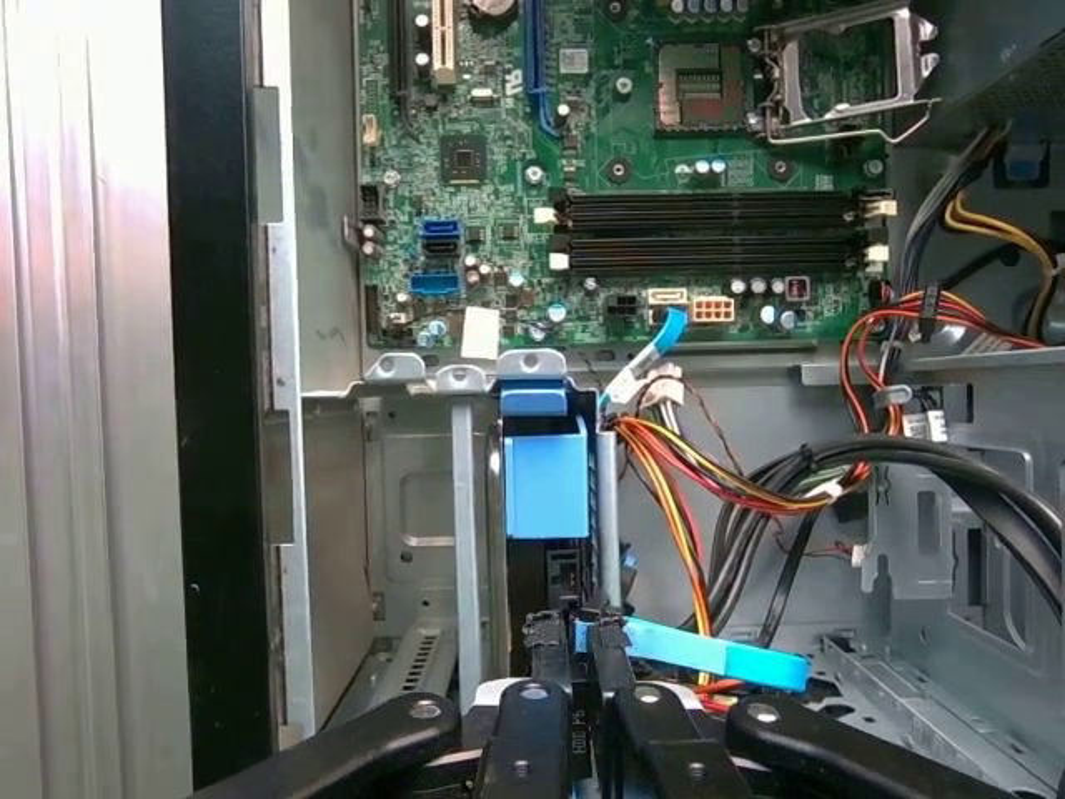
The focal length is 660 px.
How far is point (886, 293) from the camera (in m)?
0.298
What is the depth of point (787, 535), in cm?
32.2
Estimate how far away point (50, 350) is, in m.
0.325
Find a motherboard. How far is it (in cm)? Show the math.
Pixel: (574, 167)
Edges: (360, 175), (884, 175)
Size in pixels = 884 - 360 = 524 px
Real size ~ 24.6 cm
Distance from the camera = focal length * real size / size in pixels = 660 * 24.6 / 524 = 31.0 cm
